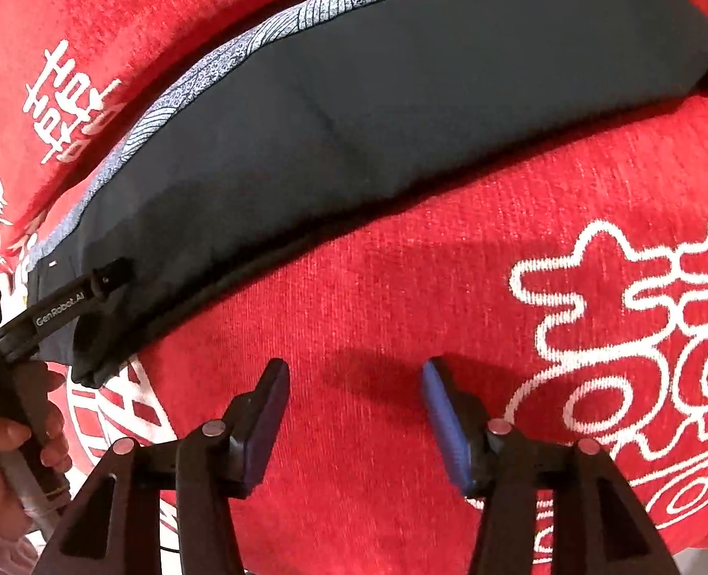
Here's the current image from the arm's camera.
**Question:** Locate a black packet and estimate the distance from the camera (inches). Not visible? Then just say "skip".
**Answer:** skip

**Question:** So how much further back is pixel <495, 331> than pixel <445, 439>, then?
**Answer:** 1.5 in

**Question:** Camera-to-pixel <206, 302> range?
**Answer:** 6.5 in

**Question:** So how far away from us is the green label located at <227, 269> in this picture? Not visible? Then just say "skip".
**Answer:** skip

